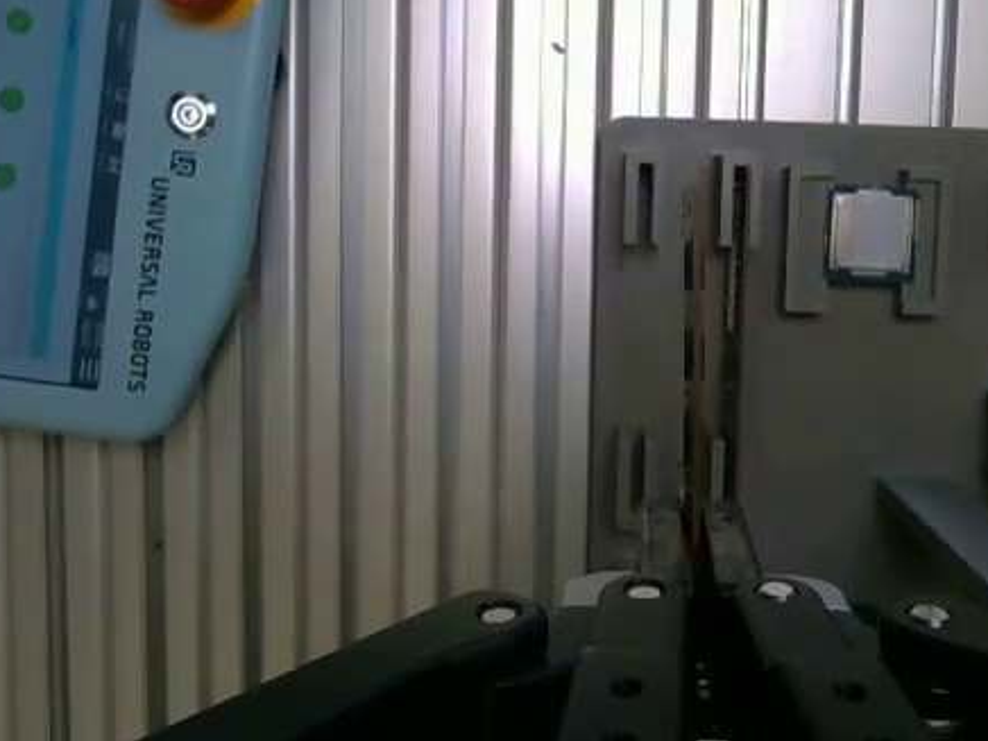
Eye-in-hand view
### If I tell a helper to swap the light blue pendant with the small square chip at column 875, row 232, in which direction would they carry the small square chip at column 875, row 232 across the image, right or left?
Left.

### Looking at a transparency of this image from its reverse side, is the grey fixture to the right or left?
Left.

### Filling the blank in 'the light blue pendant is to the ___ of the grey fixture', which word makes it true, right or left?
Left.

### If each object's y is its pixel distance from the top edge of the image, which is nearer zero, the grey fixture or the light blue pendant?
The light blue pendant.

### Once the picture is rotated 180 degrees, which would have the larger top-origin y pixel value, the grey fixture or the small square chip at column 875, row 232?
The small square chip.

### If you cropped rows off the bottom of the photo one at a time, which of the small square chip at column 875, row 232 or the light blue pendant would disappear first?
The small square chip.

